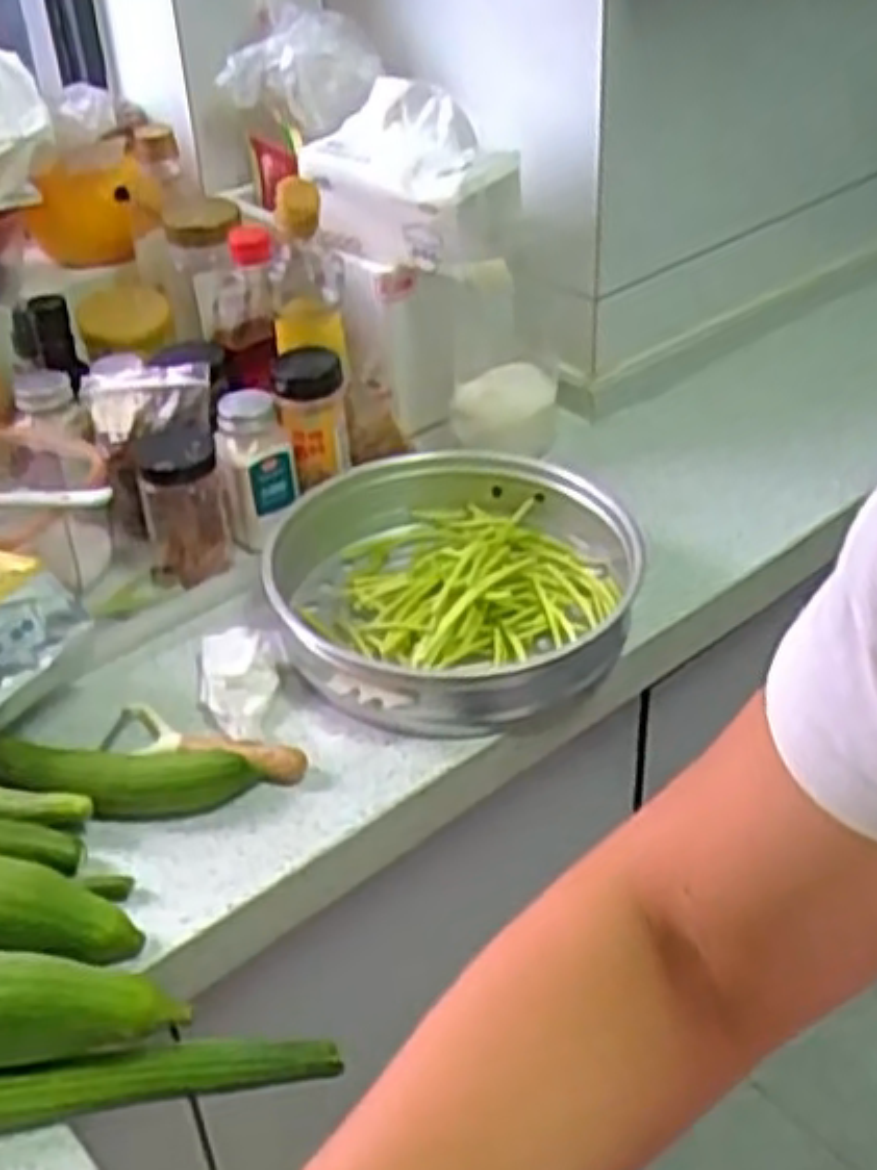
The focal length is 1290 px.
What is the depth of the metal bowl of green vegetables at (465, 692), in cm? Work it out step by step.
Opposite edges: (260, 579), (642, 579)
Actual size ≈ 26.6 cm
Size in the image = 642 - 260 = 382 px
Distance = focal length · actual size / size in the image = 1290 · 26.6 / 382 = 89.8 cm
